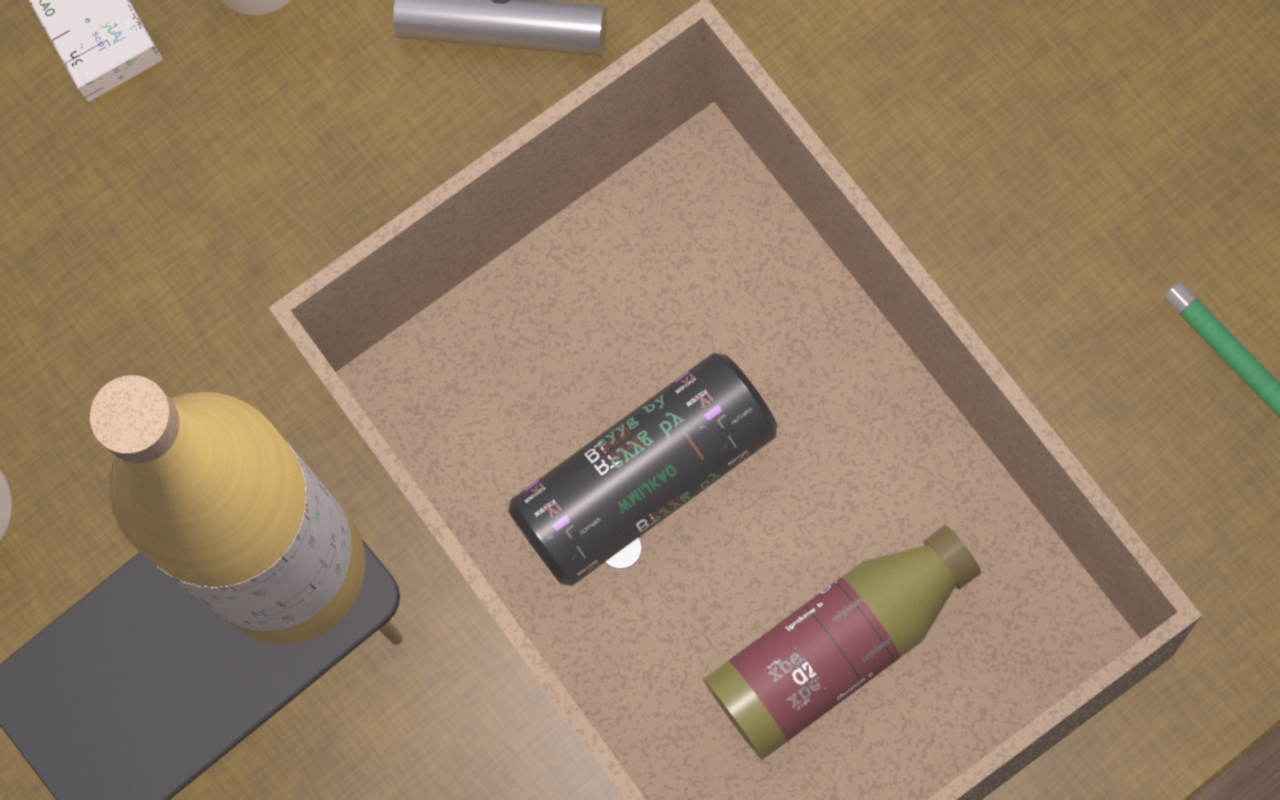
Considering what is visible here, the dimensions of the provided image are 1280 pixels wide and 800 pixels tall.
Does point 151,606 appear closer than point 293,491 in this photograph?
No

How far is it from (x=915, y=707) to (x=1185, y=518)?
0.166 metres

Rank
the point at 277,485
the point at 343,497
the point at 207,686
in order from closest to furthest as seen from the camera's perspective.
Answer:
the point at 277,485, the point at 207,686, the point at 343,497

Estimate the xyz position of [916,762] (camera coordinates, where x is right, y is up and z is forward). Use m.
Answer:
(0.136, -0.179, 1.375)

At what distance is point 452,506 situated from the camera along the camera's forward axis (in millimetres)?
1424

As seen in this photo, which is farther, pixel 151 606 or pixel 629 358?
pixel 629 358

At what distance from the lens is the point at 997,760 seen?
1.256m

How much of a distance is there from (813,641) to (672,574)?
9.6 centimetres

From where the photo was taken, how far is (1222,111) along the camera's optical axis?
144.9 cm

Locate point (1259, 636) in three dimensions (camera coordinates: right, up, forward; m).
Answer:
(0.307, -0.117, 1.380)

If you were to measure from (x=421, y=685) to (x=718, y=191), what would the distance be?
298mm

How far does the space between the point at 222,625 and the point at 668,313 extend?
0.935 ft

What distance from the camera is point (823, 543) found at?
1.405 m

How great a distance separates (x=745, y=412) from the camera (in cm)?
137.3

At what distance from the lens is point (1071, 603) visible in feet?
4.555

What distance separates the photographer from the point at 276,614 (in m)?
1.254

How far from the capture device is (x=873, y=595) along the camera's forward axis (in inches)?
53.06

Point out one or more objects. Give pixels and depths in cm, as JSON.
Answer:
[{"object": "can", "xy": [643, 468], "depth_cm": 136.8}]
